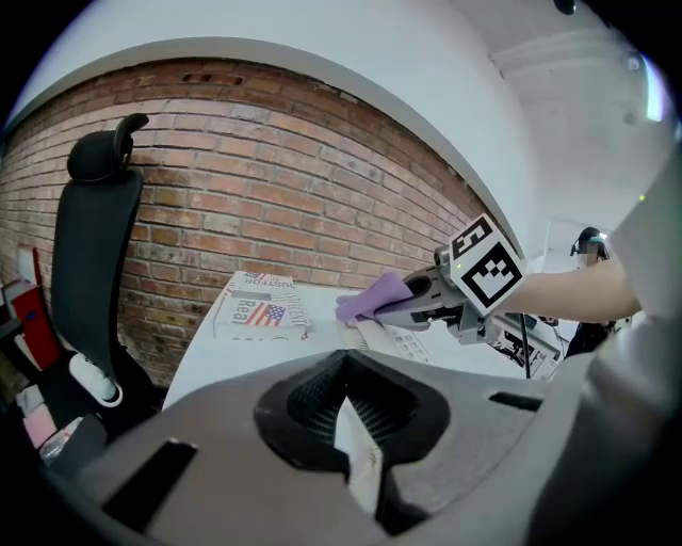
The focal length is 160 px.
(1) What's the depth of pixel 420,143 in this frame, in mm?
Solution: Around 559 millimetres
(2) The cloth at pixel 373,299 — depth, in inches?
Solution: Around 8.7 inches
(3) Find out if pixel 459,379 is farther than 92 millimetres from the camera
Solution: No
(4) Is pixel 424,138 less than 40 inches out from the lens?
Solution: Yes
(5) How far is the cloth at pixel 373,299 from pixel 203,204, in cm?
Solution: Around 52.7 centimetres
